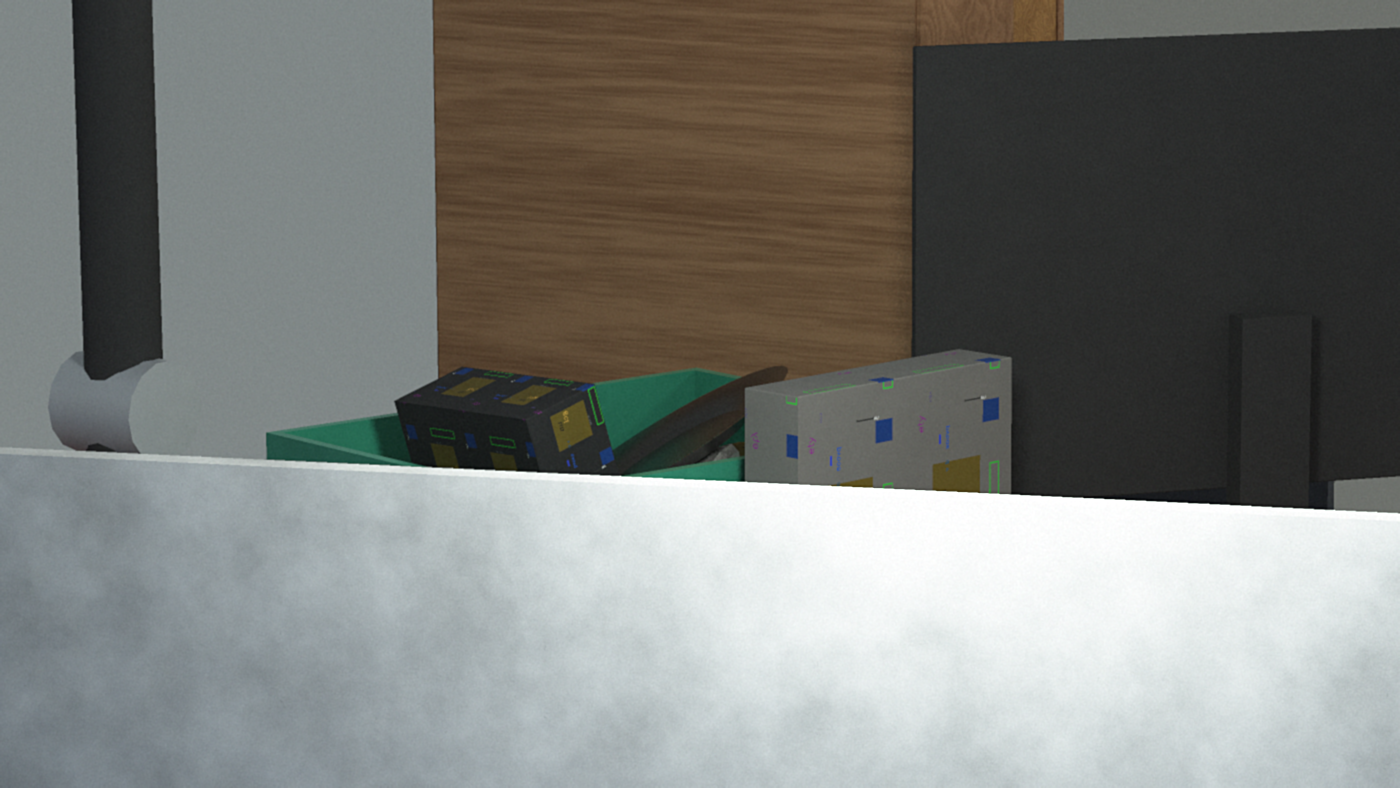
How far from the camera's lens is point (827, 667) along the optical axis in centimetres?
290.9

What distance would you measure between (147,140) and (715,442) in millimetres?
522

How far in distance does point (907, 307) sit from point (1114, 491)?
28.4cm

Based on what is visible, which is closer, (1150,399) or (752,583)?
(752,583)

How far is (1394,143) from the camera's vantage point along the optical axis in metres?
3.631

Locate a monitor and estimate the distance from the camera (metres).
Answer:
(1169,254), 3.593 metres

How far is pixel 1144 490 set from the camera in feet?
11.872

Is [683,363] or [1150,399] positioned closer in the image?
[1150,399]

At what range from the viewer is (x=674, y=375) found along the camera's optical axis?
145.92 inches

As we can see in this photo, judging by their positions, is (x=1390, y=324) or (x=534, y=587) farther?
(x=1390, y=324)

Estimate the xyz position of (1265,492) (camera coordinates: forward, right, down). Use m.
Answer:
(3.619, 0.418, 0.073)

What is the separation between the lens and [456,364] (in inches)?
158.01

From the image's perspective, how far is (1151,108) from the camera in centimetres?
356.9

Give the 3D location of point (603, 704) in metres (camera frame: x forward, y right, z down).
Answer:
(2.950, -0.058, 0.187)

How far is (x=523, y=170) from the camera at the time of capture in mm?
3954

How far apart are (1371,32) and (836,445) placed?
57.5 centimetres

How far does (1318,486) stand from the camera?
479.1 centimetres

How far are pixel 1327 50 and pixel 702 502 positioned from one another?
2.916ft
